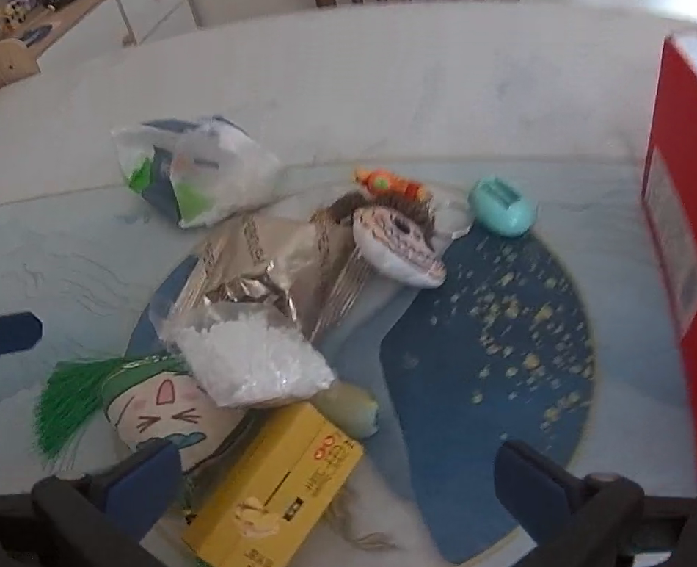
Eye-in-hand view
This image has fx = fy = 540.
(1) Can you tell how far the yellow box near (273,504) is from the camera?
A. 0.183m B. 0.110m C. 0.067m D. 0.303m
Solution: A
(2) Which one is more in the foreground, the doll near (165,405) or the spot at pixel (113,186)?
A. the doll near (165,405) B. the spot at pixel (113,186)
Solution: A
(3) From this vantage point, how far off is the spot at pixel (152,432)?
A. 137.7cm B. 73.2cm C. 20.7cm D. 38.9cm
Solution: C
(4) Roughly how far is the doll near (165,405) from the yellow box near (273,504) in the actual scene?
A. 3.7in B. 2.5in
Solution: B
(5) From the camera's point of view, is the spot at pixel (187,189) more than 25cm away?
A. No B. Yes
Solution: B
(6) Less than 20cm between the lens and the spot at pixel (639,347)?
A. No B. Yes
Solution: A
